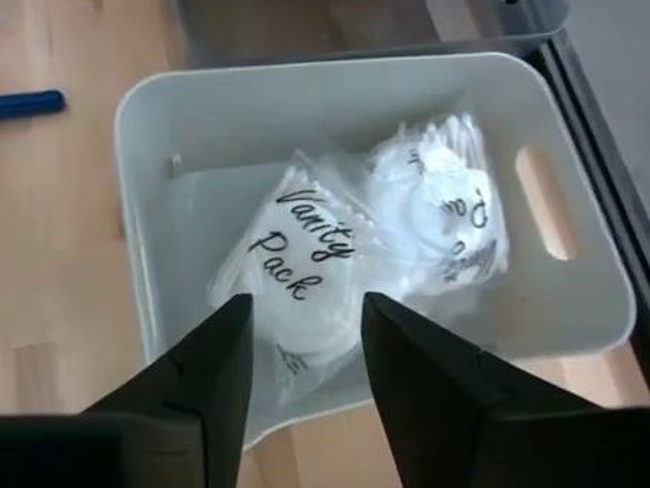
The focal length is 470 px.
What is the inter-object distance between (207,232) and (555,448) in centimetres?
21.1

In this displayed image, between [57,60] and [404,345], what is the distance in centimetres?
25.8

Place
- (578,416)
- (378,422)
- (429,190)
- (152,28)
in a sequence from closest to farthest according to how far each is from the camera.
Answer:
(578,416) < (429,190) < (378,422) < (152,28)

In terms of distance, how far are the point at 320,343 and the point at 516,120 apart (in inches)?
5.86

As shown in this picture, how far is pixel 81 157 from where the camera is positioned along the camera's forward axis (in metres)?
0.234

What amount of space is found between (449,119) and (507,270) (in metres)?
0.080

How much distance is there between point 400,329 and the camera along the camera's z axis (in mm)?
87

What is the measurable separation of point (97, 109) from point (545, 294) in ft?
0.812

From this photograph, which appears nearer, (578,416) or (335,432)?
(578,416)

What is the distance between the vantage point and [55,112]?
235mm

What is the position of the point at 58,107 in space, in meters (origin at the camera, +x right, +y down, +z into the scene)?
(-0.141, -0.072, 0.235)

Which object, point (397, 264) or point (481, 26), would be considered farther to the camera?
point (481, 26)

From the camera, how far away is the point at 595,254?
220 mm

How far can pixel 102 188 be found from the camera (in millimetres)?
233

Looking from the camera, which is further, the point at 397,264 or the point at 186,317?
the point at 186,317

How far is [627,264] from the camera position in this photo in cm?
30.4

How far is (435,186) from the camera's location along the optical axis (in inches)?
8.58

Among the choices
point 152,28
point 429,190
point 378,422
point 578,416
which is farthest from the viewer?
point 152,28

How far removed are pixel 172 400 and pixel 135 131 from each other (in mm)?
144

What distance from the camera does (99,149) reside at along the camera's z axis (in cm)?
23.8

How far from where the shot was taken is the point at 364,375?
0.194 meters

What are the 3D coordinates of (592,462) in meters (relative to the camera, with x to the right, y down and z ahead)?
(0.024, 0.020, 0.045)

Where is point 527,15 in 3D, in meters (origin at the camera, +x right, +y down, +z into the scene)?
(0.108, -0.124, 0.265)
